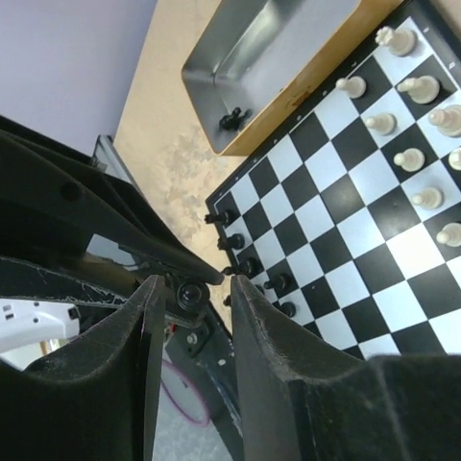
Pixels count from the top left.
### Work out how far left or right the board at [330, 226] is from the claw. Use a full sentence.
The arm's lateral step to align the jaws with the board is 111 mm right.

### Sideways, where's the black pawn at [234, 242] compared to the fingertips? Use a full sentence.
I need to move sideways to line up with the black pawn at [234, 242], and the move is 36 mm right.

